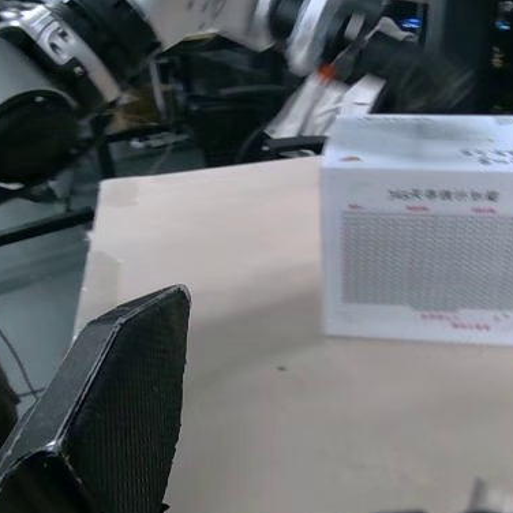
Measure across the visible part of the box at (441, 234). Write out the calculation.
Physical size: about 17.5 cm
Edge pixels: (437, 340), (447, 116)
Apparent size = sqrt((447 - 437)^2 + (340 - 116)^2) = 224 px
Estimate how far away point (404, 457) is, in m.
0.34
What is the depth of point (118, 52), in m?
0.34
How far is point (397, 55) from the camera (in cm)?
38.5
